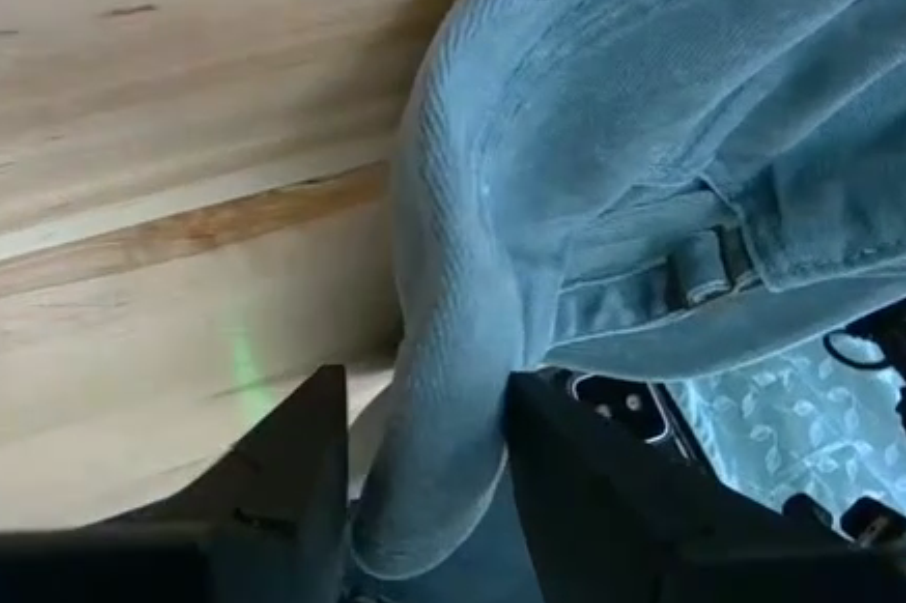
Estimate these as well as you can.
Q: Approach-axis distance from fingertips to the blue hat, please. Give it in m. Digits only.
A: 0.073
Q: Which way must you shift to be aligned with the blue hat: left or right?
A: right
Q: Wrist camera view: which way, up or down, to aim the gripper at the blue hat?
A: up
